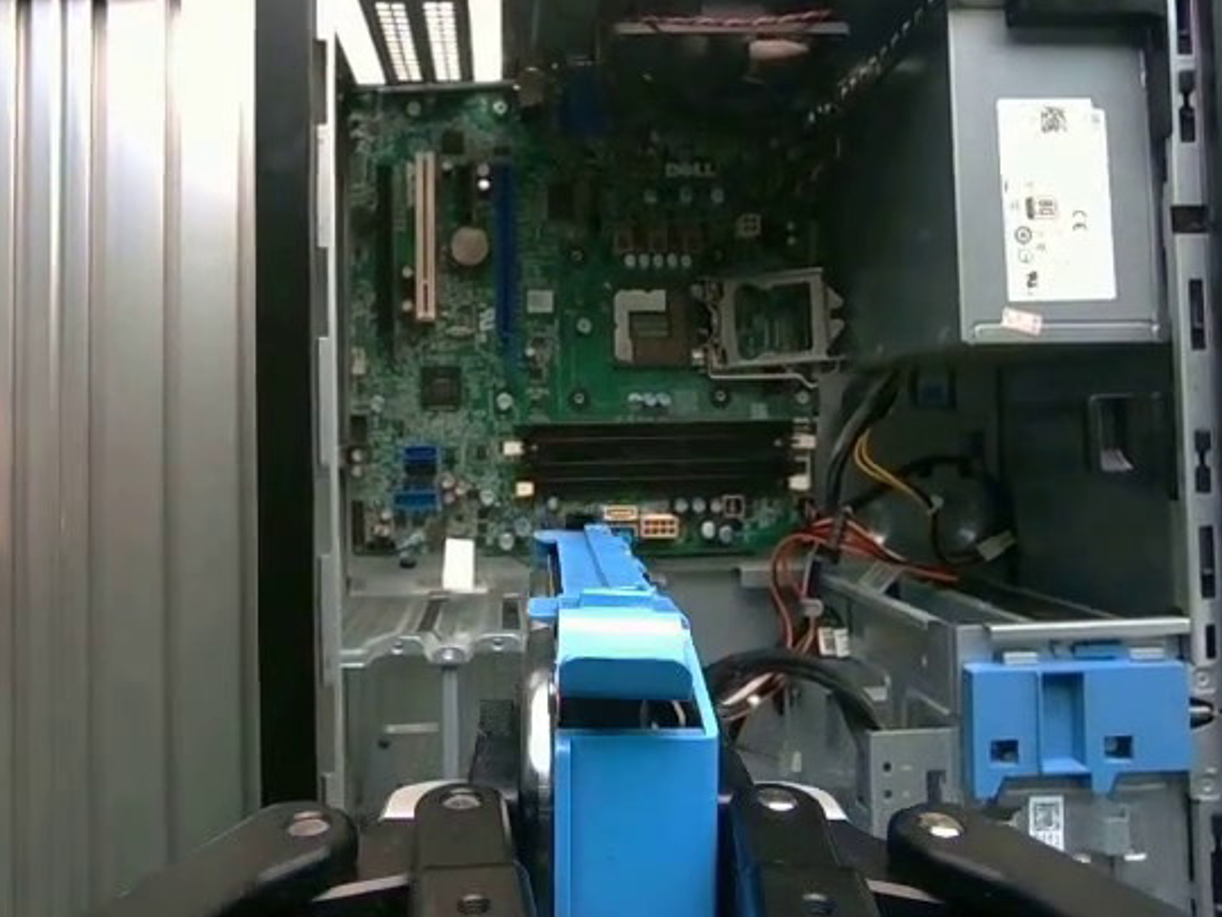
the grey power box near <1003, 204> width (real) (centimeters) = 12.8
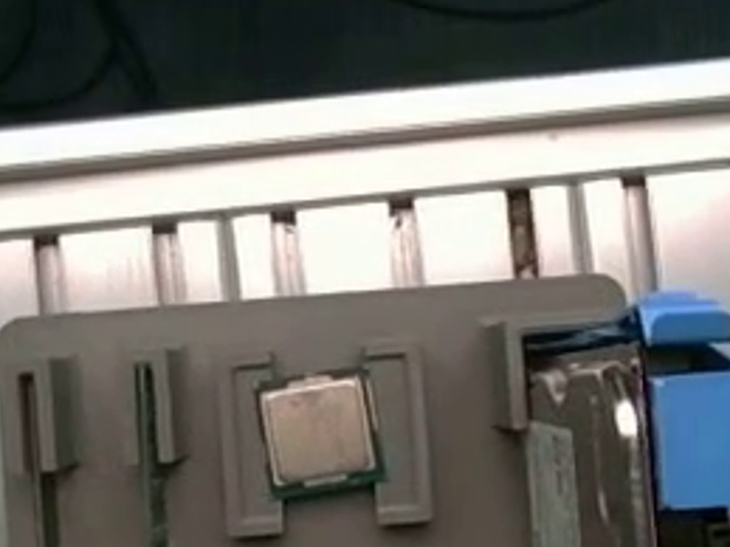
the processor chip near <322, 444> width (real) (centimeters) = 3.4
